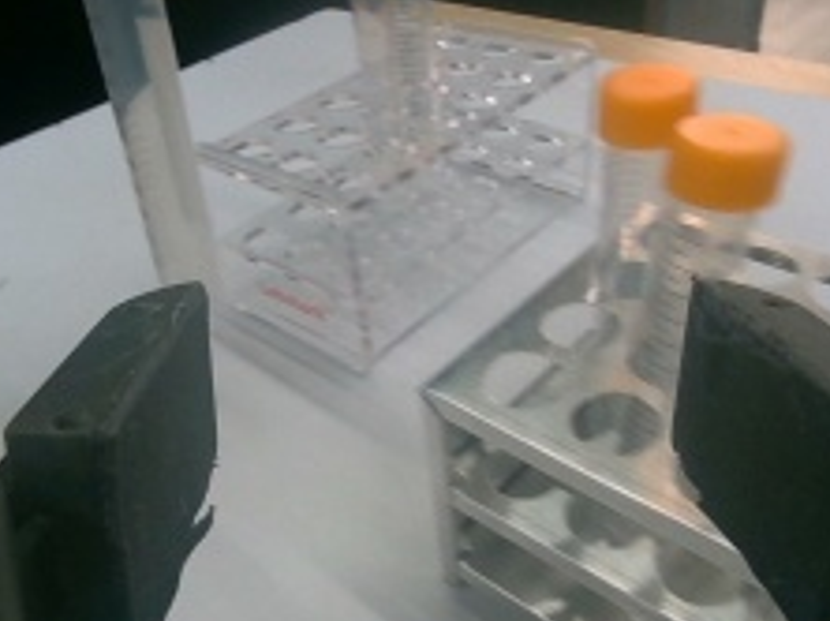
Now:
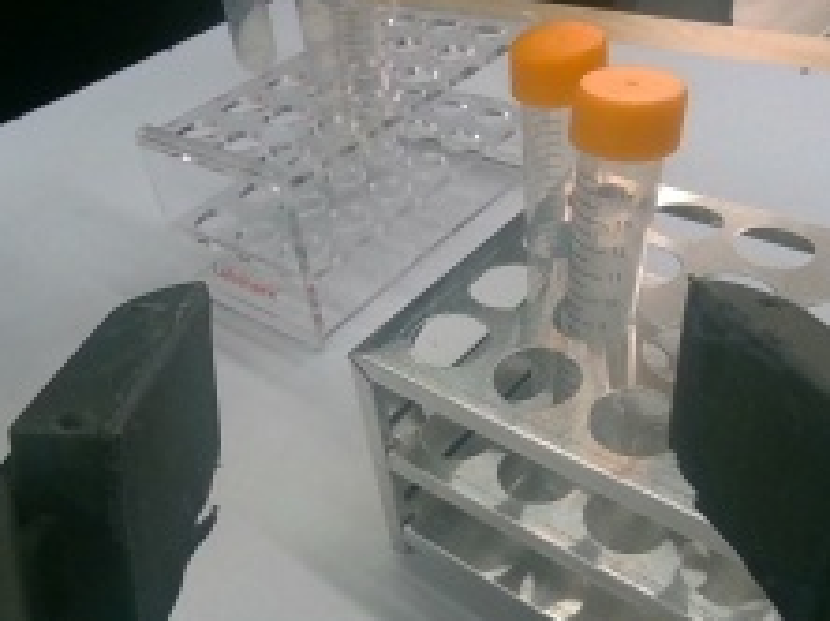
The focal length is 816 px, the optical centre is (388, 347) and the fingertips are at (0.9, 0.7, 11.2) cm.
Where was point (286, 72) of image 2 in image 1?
[339, 93]
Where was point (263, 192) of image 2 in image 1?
[314, 212]
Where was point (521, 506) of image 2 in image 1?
[582, 547]
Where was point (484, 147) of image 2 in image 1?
[535, 174]
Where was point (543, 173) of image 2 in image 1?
[622, 213]
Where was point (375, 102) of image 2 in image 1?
[431, 127]
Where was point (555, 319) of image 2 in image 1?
[631, 363]
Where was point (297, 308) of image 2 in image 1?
[346, 331]
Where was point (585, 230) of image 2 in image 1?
[669, 274]
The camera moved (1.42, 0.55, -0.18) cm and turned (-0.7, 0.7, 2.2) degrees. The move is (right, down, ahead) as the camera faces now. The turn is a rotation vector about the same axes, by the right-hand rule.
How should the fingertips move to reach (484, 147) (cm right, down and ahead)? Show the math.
Match in image 1: (535, 174)
Lens distortion: small
With the camera's turn undone = (535, 174) rotated by (0.7, -0.7, -2.2) degrees = (518, 159)
Disparity in x = 518 - 484 = 34 px
Pixels from centre = 518 - 388 = 130 px
Depth = (focal length × move right - pixels from centre × move ahead) / disparity = (816 × 1.42 - 130 × (-0.18)) / 34 = (1158.72 - (-23.4)) / 34 = 1182.12 / 34 = 34.8 cm
Right of the camera = (x - centre x) × depth / focal length = (484 - 388) × 34.8 / 816 = 4.1 cm
Down from the camera = (y - centre y) × depth / focal length = (147 - 347) × 34.8 / 816 = -8.5 cm
Offset = (right, down, depth) - fingertips = (4.1, -8.5, 34.8) - (0.9, 0.7, 11.2) = (3.2, -9.2, 23.6) cm
Would the fingertips close on that exact spot? no
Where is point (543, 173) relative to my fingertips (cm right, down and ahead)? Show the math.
Match in image 1: (622, 213)
Lens distortion: small
With the camera's turn undone = (622, 213) rotated by (0.7, -0.7, -2.2) degrees = (606, 195)
Disparity in x = 606 - 543 = 63 px
Pixels from centre = 606 - 388 = 218 px
Depth = (focal length × move right - pixels from centre × move ahead) / disparity = (816 × 1.42 - 218 × (-0.18)) / 63 = (1158.72 - (-39.24)) / 63 = 1197.96 / 63 = 19.0 cm
Right of the camera = (x - centre x) × depth / focal length = (543 - 388) × 19.0 / 816 = 3.6 cm
Down from the camera = (y - centre y) × depth / focal length = (173 - 347) × 19.0 / 816 = -4.1 cm
Offset = (right, down, depth) - fingertips = (3.6, -4.1, 19.0) - (0.9, 0.7, 11.2) = (2.7, -4.8, 7.8) cm
Would the fingertips close on that exact spot? no
